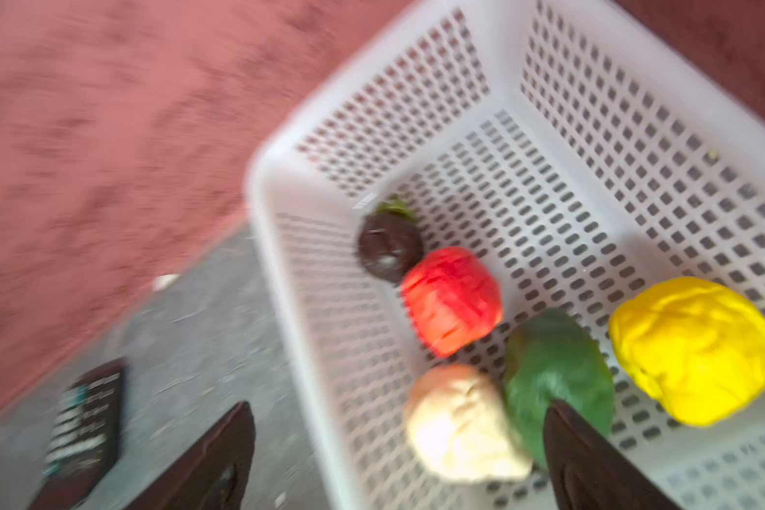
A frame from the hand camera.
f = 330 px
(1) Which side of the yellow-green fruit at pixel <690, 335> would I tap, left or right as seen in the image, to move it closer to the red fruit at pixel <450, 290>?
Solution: right
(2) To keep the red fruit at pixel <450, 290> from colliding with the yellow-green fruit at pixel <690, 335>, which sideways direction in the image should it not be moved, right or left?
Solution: right
